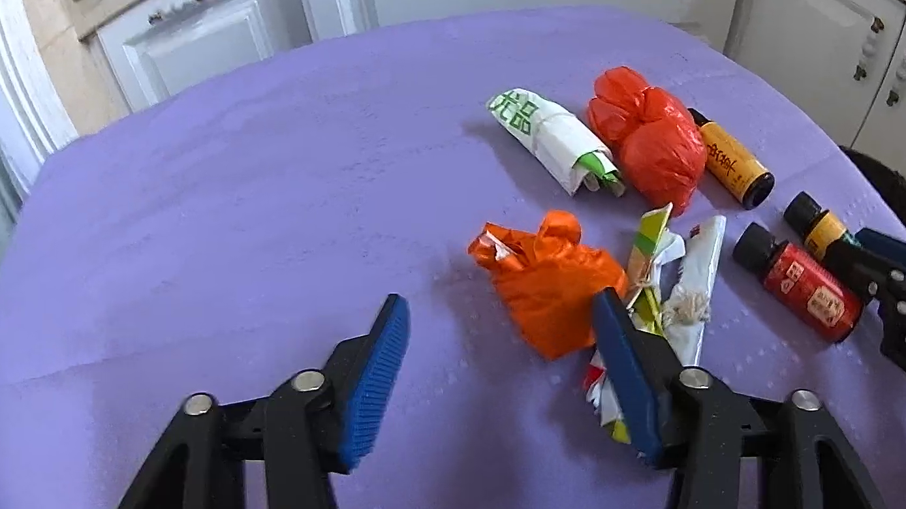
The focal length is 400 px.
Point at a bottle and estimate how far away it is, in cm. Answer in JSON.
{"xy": [786, 271], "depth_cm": 13.7}
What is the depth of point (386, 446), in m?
0.115
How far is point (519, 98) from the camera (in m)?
0.213
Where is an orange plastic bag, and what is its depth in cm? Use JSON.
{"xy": [547, 280], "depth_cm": 12.4}
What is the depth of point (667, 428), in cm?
6.4
